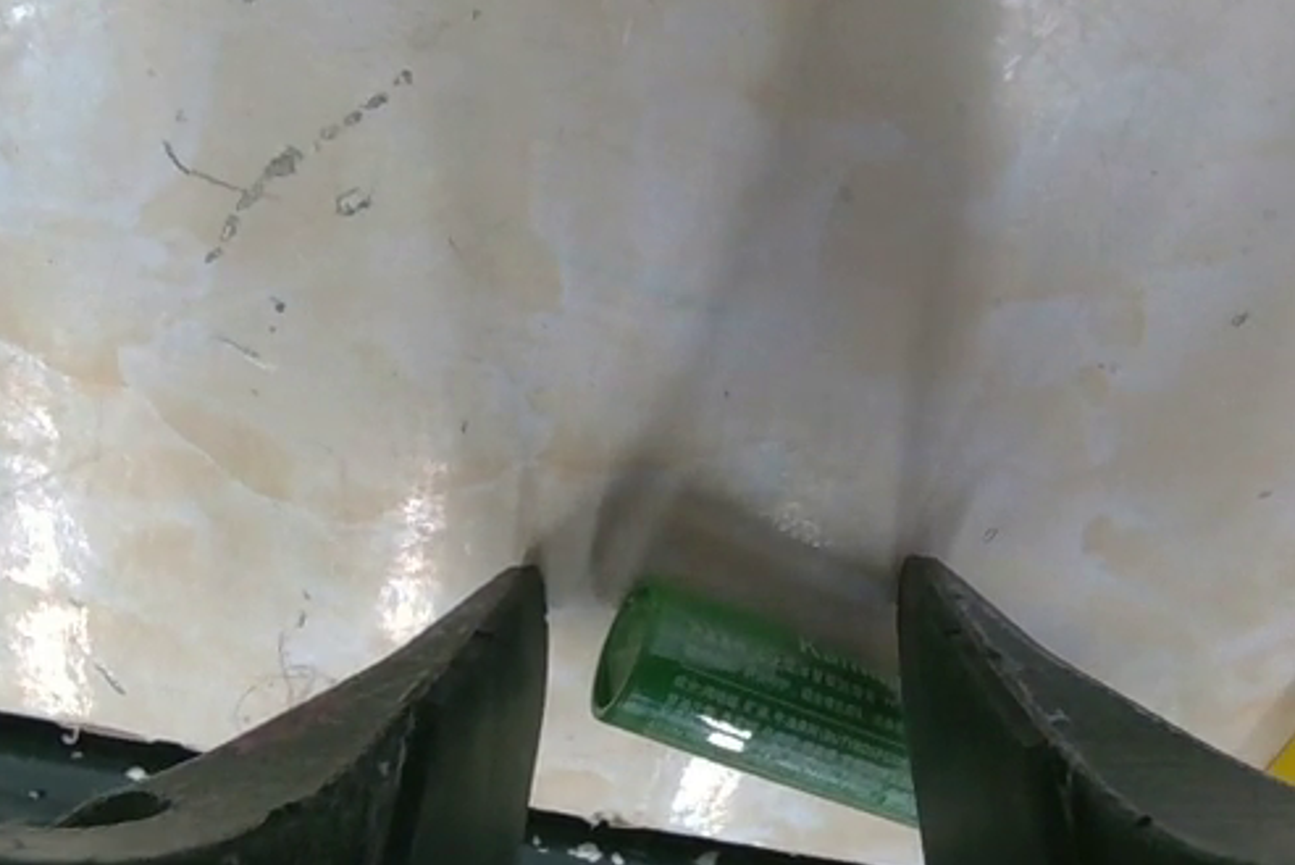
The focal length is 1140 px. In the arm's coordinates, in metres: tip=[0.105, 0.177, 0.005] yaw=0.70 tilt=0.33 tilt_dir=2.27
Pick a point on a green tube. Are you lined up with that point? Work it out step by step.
Green tube: pixel (713, 682)
Where the gripper would land: (719, 577)
Error right in the image ≈ 0.000 m
Error up in the image ≈ -0.008 m
Image right, in the arm's axes = (cos(yaw), sin(yaw)) = (cos(0.70), sin(0.70)) = (0.765, 0.644)
Image up, in the arm's axes = (-sin(yaw), cos(yaw)) = (-0.644, 0.765)
Move = error right × image right + error up × image up = 0.000 × (0.765, 0.644) + (-0.008) × (-0.644, 0.765) = (0.005, -0.006) m
Target = tip + move = (0.105, 0.177) + (0.005, -0.006) = (0.110, 0.171) m
Distance to move = √(0.005² + (-0.006)²) = 0.008 m
Lined up (within 0.02 m)? 0.008 < 0.02, so yes
